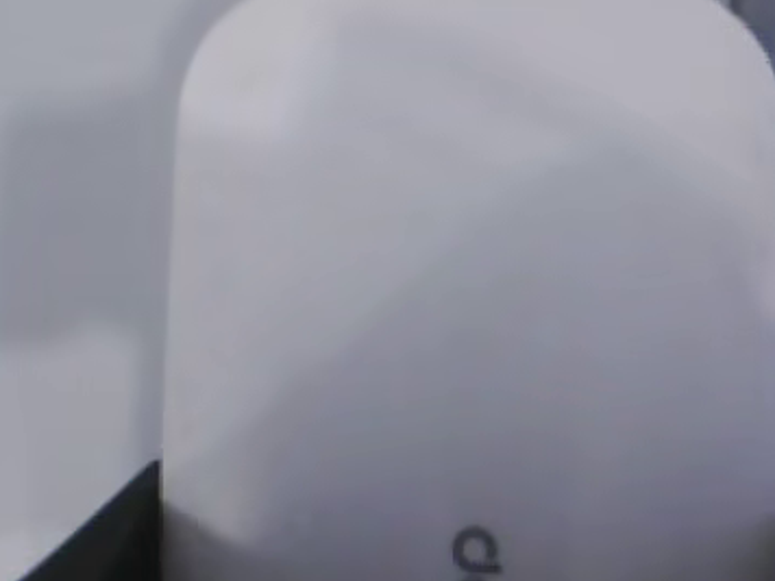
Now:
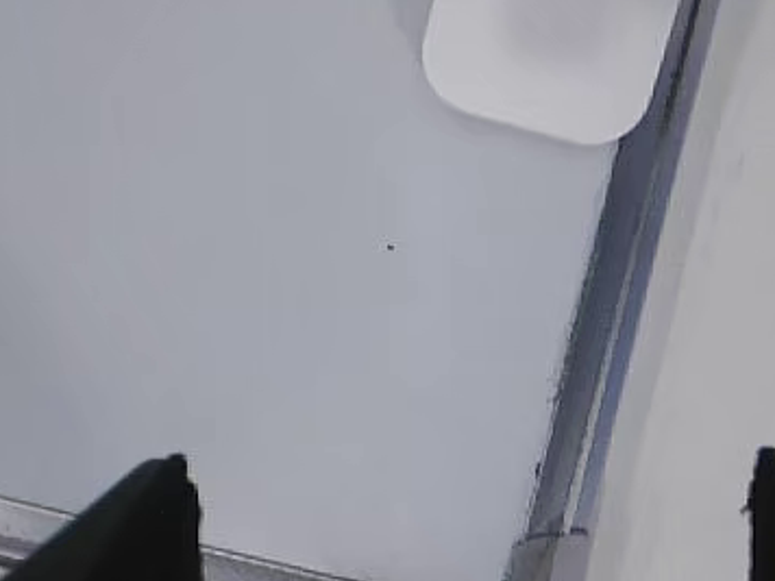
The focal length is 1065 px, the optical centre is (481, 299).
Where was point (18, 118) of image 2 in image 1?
out of view
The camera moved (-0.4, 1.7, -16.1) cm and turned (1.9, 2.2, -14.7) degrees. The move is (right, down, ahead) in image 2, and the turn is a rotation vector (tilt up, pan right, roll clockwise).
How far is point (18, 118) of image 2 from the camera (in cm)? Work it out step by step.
In image 1: out of view, so can't triangulate
Depth ≈ 30.7 cm
